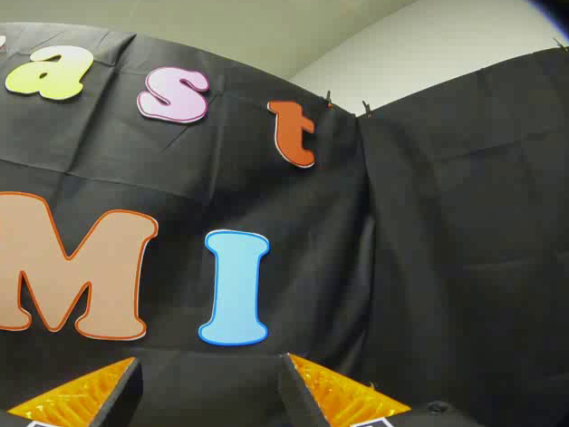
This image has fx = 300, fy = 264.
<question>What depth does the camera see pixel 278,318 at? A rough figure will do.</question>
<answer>61 cm</answer>
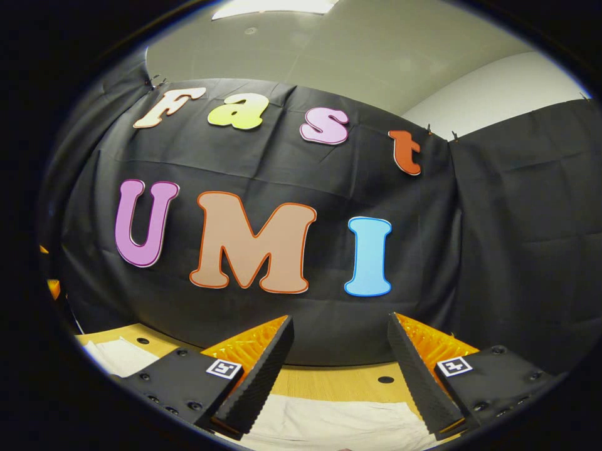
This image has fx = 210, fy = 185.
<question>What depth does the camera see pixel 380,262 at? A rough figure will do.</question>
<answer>57 cm</answer>
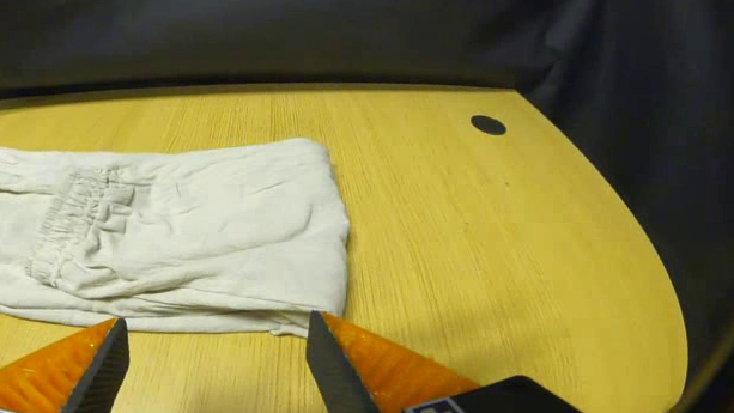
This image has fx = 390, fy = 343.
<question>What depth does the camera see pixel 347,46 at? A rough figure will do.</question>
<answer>52 cm</answer>
